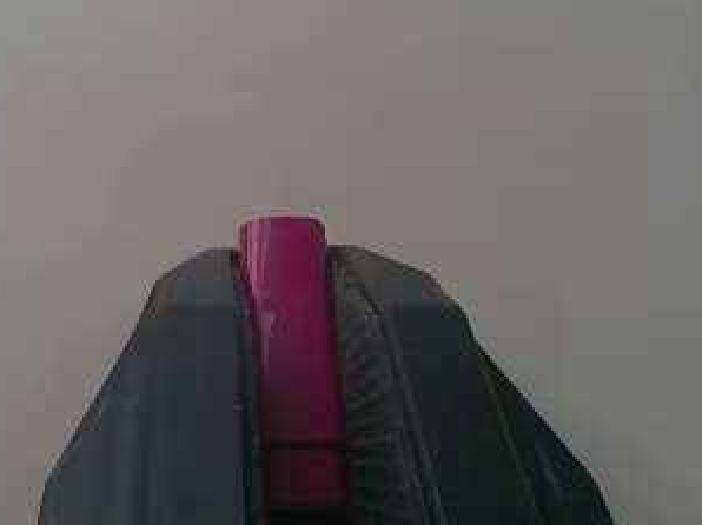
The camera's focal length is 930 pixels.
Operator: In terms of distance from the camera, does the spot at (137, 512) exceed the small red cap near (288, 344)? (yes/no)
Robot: no
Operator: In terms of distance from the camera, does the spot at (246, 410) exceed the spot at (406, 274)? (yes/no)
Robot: no
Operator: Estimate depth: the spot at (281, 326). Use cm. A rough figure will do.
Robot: 9 centimetres
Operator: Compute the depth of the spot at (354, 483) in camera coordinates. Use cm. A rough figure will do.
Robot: 8 centimetres
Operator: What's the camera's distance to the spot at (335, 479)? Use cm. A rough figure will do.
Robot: 8 centimetres
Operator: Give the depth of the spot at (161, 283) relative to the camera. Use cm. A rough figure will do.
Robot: 9 centimetres
